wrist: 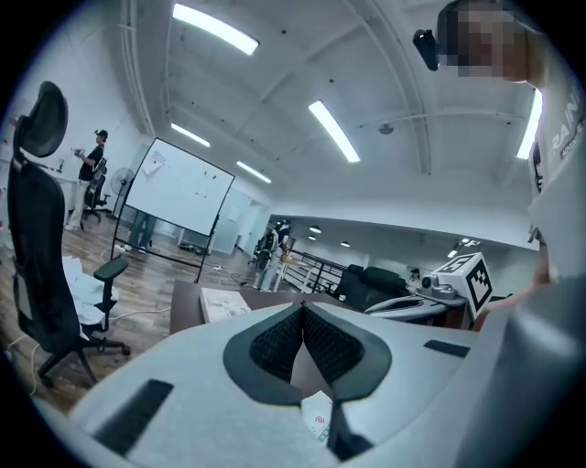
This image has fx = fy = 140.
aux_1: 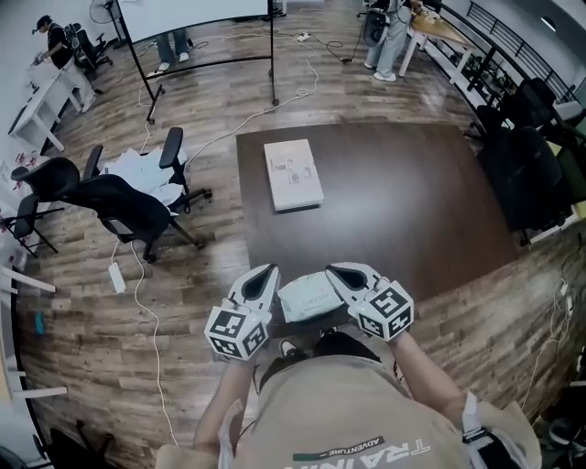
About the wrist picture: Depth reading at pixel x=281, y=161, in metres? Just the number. 4.32
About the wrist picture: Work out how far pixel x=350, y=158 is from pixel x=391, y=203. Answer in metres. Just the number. 1.34
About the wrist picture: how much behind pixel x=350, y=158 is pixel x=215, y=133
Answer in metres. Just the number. 1.21
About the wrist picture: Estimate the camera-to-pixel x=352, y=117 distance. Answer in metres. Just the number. 1.99
